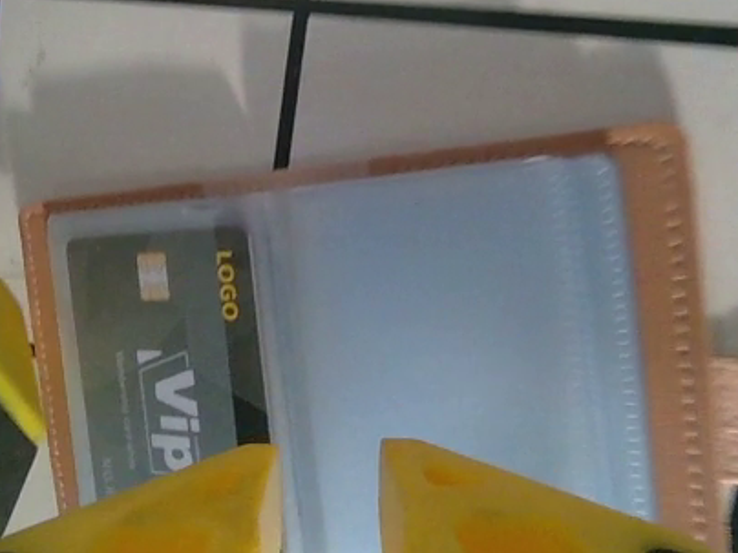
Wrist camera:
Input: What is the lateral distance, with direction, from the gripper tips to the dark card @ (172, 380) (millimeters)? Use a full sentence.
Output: The left/right displacement of the dark card @ (172, 380) relative to the tool tip is 35 mm to the left.
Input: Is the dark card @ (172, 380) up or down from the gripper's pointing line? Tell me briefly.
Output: Move the gripper down.
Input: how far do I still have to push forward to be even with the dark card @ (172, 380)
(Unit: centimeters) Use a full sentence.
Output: The fingertips would draw level with the dark card @ (172, 380) after a forward move of 6.8 cm.
